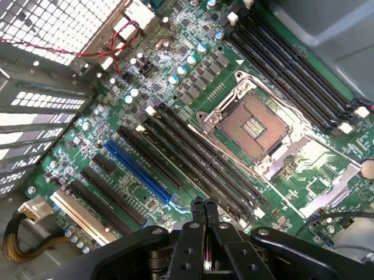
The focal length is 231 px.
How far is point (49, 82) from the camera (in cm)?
17.4
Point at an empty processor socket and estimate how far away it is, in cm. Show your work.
Location: (254, 124)
Edge pixels: (232, 108), (274, 146)
Apparent size = sqrt((274 - 232)^2 + (146 - 108)^2) = 57 px
True size ≈ 5.8 cm
Depth = focal length * true size / apparent size = 231 * 5.8 / 57 = 23.5 cm
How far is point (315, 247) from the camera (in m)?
0.09
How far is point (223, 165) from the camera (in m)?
0.23
